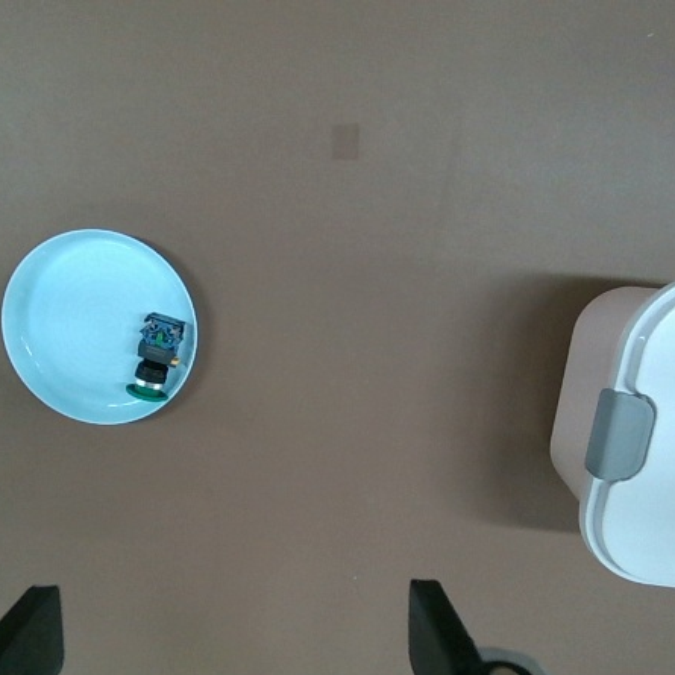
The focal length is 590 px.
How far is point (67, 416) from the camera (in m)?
0.586
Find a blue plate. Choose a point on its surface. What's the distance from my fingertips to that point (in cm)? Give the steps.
Where the fingertips would meet: at (239, 592), depth ≈ 16.4 cm
Blue plate: at (76, 332), depth ≈ 56.2 cm
Ahead = object depth − fingertip depth = 56.2 − 16.4 = 39.8 cm
Right of the fingertips ≈ -18.1 cm
Down from the fingertips ≈ -9.8 cm
Distance = √(ahead² + right² + down²) = √(39.8² + (-18.1)² + (-9.8)²) = 44.8 cm
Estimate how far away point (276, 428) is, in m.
0.581
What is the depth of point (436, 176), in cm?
51.8
